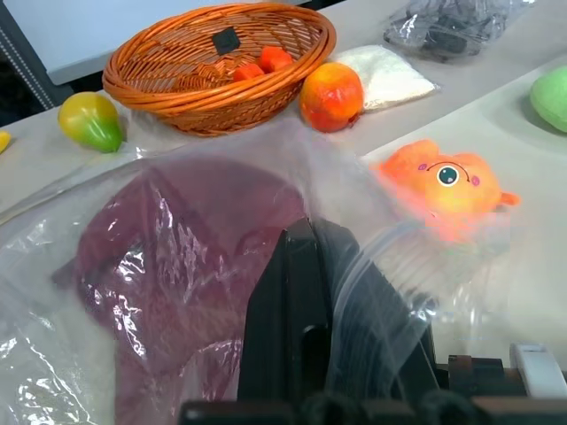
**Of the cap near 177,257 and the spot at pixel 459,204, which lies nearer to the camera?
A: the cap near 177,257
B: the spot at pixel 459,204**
A

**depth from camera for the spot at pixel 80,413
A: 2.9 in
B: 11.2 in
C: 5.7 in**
C

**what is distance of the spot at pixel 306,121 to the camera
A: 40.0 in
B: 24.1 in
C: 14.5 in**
C

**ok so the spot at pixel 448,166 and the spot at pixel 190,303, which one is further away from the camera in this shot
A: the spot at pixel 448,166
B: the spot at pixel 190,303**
A

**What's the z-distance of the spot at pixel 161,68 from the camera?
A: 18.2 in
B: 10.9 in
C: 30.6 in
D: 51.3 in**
A

